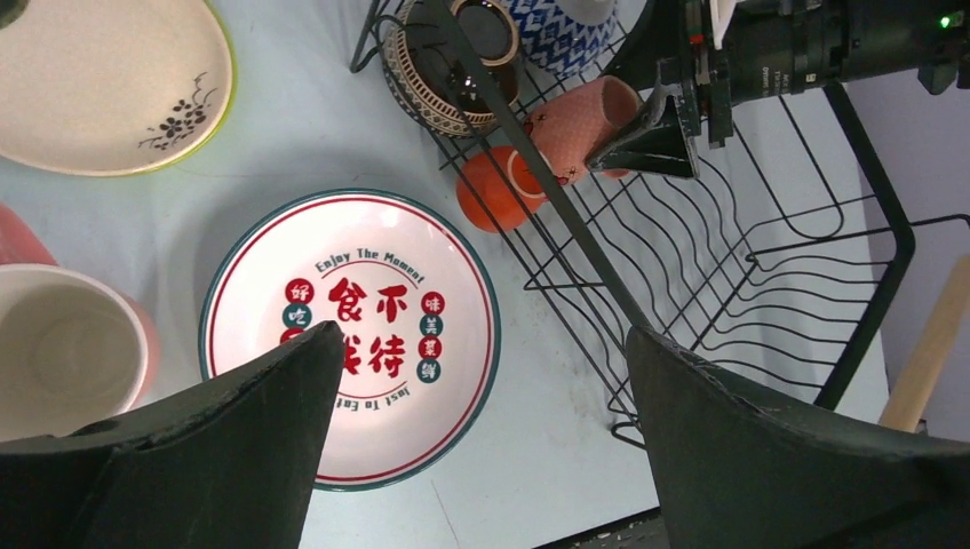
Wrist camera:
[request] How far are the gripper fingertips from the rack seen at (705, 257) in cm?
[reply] 45
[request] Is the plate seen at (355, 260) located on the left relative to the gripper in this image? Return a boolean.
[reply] true
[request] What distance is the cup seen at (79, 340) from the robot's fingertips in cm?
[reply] 27
